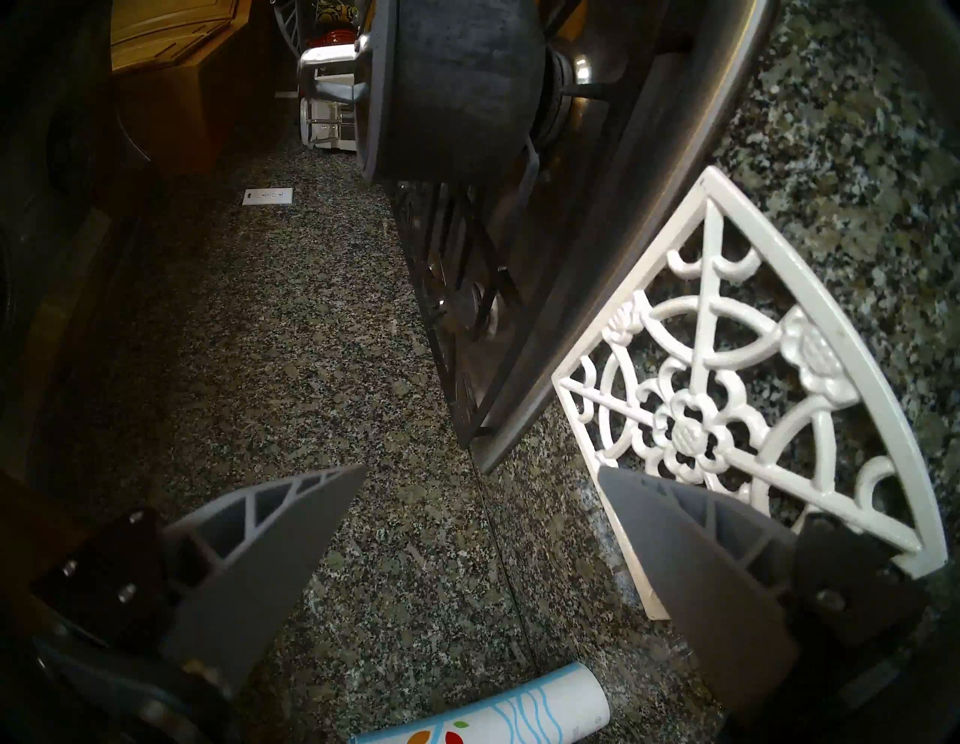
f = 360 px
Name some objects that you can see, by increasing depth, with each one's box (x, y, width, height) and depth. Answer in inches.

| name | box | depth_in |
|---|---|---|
| white ornate metal trivet | [552, 167, 394, 409] | 7.5 |
| dark metal pot | [310, 0, 235, 184] | 7.5 |
| white patterned cylinder | [350, 663, 260, 81] | 10.3 |
| stainless steel gas stove | [393, 0, 384, 471] | 12.3 |
| small white card | [242, 188, 51, 17] | 31.7 |

